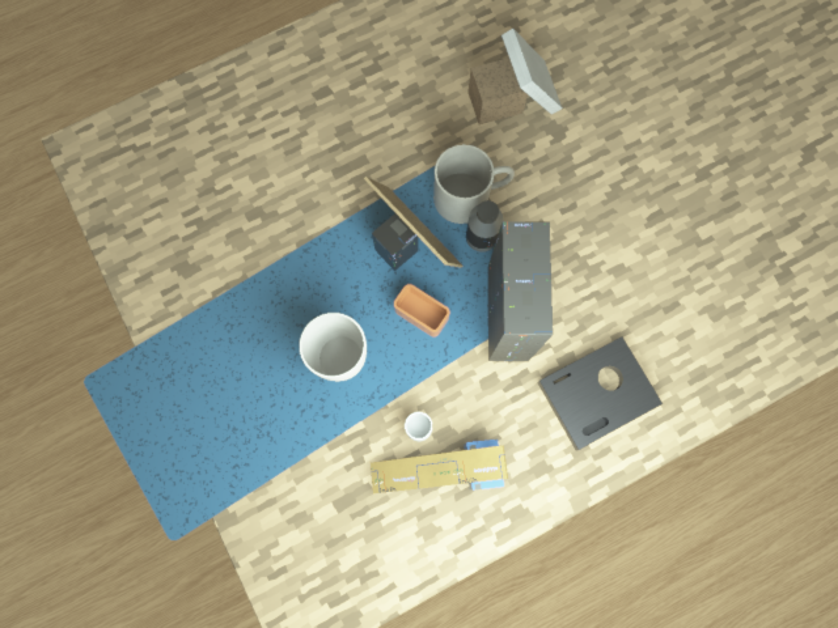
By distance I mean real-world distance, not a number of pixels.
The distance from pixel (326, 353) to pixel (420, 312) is 15.3 cm.
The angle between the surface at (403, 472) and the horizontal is 24°.
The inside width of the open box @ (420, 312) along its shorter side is 3.5 cm.
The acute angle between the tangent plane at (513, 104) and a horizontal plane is 90°.
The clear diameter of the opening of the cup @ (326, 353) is 8.3 cm.
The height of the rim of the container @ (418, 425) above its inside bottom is 4.3 cm.
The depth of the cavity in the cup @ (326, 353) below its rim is 10.0 cm.
